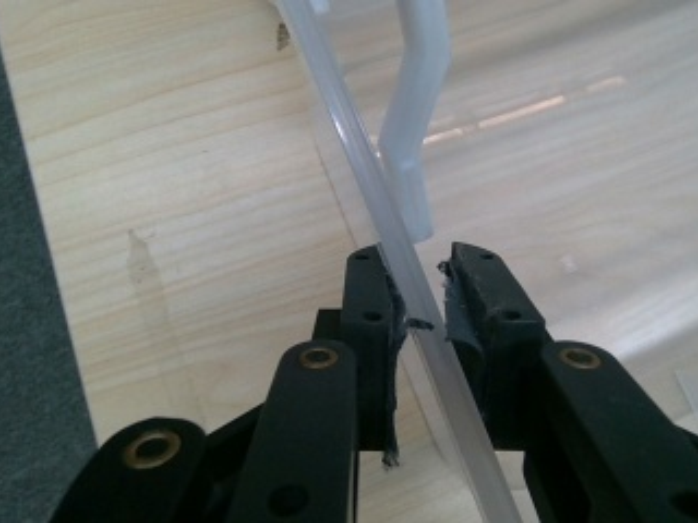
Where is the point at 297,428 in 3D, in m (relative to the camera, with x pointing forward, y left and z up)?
(0.060, 0.006, -0.021)

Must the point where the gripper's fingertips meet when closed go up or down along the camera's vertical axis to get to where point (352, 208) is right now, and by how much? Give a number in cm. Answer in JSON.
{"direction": "up", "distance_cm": 2.8}

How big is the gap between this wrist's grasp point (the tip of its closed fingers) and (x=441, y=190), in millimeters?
86

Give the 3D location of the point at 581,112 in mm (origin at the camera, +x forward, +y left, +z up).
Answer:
(194, -99, 64)

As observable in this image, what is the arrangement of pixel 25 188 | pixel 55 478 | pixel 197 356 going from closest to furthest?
pixel 197 356, pixel 55 478, pixel 25 188

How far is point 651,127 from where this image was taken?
19.3 centimetres

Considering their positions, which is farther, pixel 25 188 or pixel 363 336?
pixel 25 188

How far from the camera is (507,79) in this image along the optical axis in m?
0.198

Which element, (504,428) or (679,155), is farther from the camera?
(679,155)

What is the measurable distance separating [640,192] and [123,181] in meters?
0.208

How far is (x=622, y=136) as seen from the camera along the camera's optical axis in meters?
0.192

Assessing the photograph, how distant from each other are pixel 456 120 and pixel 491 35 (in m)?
0.044

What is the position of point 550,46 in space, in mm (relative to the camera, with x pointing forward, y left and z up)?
(201, -89, 94)

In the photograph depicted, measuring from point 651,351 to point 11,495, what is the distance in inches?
37.06

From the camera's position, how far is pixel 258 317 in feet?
0.586

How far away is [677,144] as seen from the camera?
191 mm

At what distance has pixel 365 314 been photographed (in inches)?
3.29

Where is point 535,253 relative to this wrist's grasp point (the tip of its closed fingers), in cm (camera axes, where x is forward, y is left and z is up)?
(7.0, -5.7, 1.1)

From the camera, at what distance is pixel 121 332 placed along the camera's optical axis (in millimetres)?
179

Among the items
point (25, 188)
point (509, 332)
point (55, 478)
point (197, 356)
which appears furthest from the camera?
point (25, 188)

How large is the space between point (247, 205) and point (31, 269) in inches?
32.54

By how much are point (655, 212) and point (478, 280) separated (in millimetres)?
139

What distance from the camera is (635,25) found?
0.667 ft

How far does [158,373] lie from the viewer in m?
0.175

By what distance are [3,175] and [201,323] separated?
908mm

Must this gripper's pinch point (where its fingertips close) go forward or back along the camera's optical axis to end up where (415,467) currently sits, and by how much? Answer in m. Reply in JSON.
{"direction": "forward", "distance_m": 0.055}

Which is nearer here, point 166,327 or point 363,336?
point 363,336
